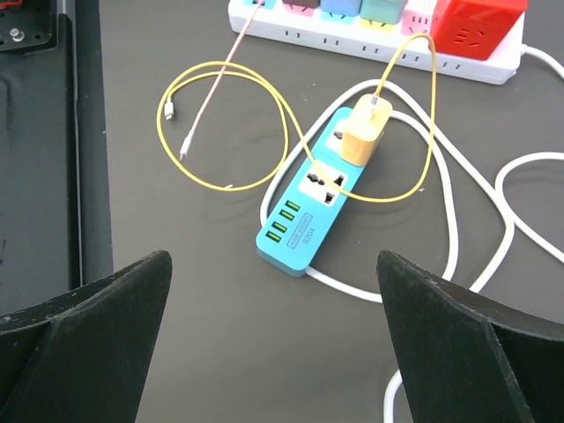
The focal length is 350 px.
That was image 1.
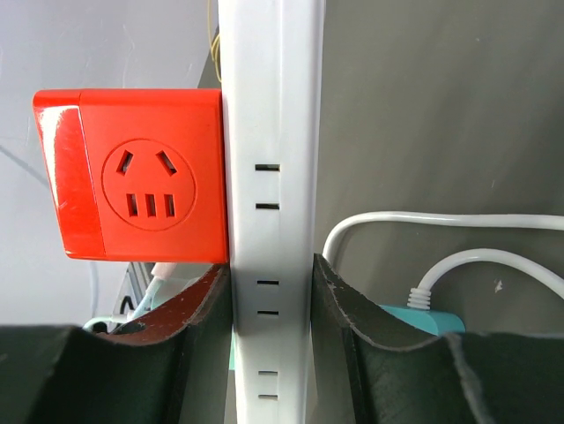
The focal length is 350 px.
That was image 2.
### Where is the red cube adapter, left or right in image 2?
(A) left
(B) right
(A) left

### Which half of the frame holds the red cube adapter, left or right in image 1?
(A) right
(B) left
(A) right

